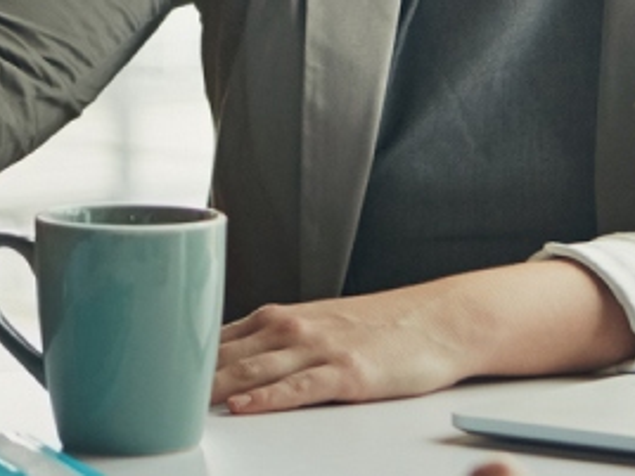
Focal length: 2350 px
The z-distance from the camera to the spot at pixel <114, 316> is 98.6 cm.
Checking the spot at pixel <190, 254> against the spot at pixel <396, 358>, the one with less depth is the spot at pixel <190, 254>.
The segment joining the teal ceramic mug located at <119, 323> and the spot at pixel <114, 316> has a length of 0.5 cm.
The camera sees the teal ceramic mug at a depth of 99.0 cm.
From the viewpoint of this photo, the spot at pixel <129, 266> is 97.4 cm away.
